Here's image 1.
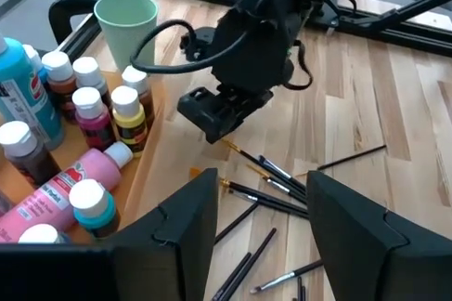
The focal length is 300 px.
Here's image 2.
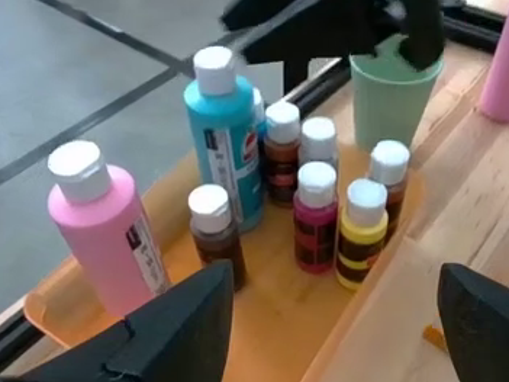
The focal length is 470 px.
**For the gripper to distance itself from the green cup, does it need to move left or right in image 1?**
right

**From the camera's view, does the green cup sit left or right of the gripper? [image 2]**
right

